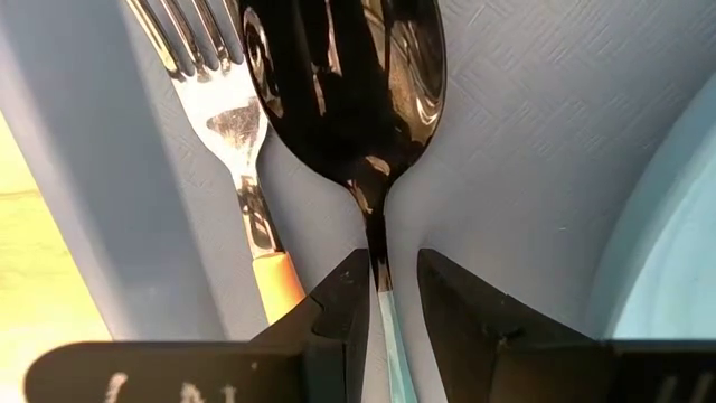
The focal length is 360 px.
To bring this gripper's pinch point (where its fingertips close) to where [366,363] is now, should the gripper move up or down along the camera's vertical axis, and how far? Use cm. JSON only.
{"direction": "down", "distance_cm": 3.4}

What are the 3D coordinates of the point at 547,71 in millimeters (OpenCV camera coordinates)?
(45, -32, 86)

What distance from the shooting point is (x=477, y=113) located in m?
0.091

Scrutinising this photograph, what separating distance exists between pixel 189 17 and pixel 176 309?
3.44 inches

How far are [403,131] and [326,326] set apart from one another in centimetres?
5.1

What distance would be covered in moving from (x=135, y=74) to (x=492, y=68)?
0.089m

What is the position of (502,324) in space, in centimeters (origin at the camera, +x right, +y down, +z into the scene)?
(2.4, 2.0, 6.2)

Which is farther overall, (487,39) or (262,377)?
(487,39)

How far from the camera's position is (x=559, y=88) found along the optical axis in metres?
0.087

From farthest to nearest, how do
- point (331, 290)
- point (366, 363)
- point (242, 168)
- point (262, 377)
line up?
point (366, 363)
point (242, 168)
point (331, 290)
point (262, 377)

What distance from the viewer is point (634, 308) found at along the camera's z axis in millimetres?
108

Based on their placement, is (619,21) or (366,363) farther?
(366,363)

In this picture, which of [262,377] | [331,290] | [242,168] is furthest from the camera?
[242,168]

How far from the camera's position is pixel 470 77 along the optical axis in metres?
0.087

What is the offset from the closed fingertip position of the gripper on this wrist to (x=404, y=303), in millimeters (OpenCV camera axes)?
(3, 12, 3)

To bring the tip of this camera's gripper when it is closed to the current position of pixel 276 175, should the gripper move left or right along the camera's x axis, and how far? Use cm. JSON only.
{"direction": "left", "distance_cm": 3.3}

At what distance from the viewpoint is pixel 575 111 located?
0.089 metres

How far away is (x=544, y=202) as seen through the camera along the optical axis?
0.321 ft

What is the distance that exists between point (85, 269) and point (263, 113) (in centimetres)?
8.0

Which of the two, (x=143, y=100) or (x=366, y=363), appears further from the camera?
(x=366, y=363)

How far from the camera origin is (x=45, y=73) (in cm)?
9.1

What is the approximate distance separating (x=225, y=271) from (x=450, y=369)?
72mm

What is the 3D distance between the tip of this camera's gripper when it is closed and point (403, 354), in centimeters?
3.2

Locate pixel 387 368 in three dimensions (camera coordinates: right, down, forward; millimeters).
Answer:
(9, 56, 123)

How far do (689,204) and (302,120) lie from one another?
4.06 inches

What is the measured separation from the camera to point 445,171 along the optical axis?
0.097 meters

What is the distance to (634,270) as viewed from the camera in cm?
10.3
